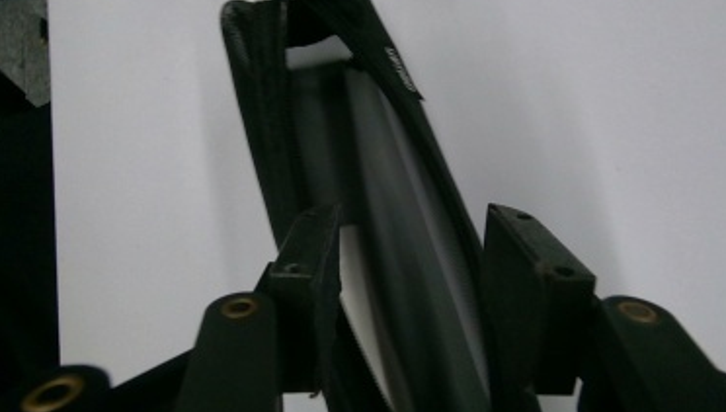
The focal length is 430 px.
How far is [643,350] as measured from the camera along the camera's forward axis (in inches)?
2.29

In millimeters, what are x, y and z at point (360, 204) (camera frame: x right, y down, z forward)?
(-1, -1, 204)

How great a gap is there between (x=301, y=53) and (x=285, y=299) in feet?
0.58

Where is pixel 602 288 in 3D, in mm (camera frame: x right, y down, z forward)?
(111, 38, 195)

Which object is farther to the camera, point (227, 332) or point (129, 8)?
point (129, 8)

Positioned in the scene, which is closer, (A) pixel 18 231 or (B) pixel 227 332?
(B) pixel 227 332

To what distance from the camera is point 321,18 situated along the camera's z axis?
15.8cm

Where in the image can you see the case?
(387, 166)

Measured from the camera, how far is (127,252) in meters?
0.20

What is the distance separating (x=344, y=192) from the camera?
20.5cm

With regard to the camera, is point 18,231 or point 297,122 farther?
point 18,231

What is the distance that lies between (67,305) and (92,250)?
2.7 centimetres

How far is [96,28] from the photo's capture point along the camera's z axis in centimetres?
22.5

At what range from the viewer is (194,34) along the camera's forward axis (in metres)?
0.22

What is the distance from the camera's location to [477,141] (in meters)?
0.21

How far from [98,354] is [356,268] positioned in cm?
12.2

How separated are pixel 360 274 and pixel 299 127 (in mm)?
78

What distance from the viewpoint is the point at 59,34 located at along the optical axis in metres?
0.23
